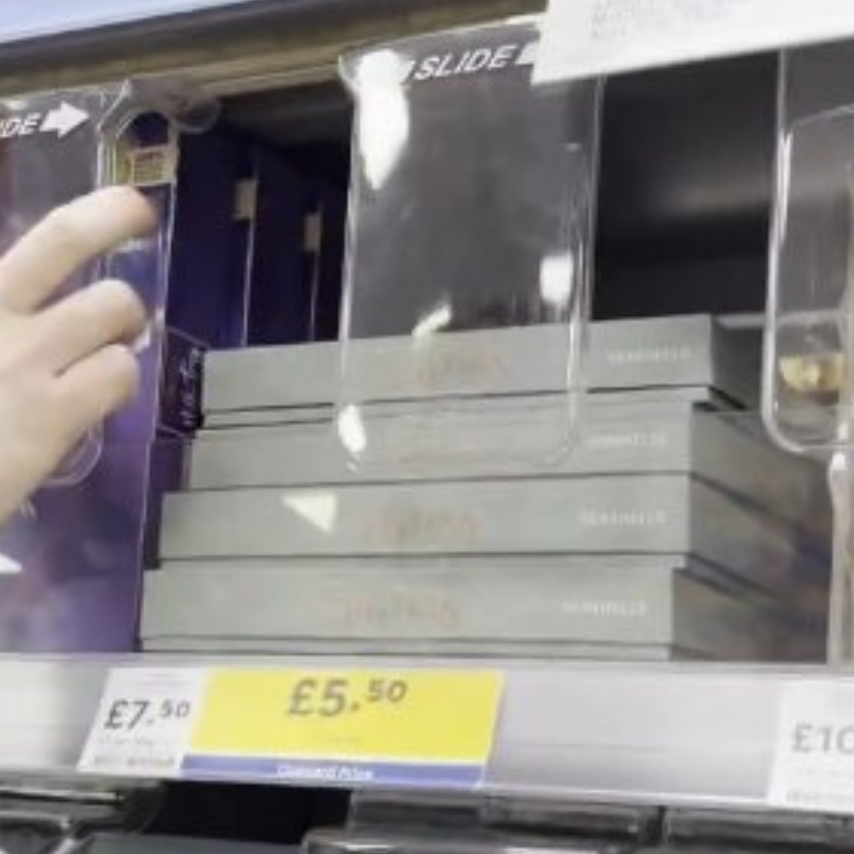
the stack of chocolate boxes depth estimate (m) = 1.124
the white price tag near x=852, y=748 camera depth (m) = 0.976
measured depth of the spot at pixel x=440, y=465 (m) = 1.148
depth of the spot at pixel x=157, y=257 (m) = 1.223
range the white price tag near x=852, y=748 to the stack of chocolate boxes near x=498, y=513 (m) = 0.193
